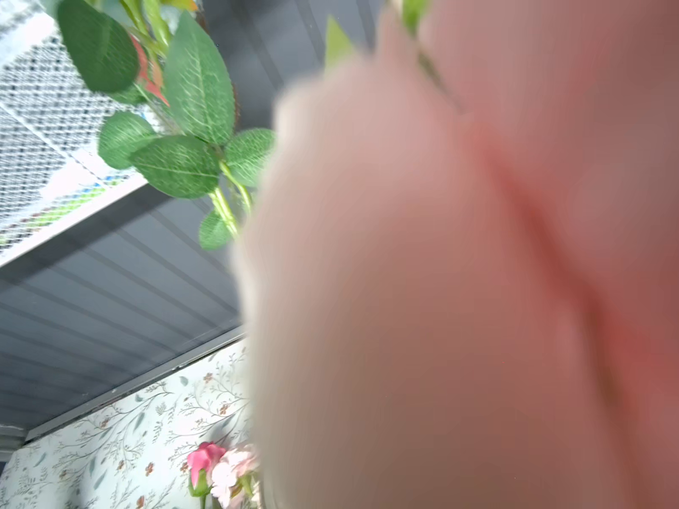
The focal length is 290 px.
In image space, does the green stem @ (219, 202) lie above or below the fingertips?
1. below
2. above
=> 2.
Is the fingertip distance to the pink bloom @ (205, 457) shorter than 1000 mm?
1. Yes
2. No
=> 1.
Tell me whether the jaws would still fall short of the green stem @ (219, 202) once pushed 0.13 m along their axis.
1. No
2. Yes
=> 1.
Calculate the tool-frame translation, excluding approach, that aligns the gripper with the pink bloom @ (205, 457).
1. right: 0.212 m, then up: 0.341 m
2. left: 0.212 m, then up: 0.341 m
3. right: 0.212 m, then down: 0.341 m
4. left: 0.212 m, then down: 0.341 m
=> 4.
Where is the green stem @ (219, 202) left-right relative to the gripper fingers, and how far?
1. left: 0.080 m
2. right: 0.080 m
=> 1.
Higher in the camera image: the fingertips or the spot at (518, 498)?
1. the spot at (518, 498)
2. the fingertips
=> 2.
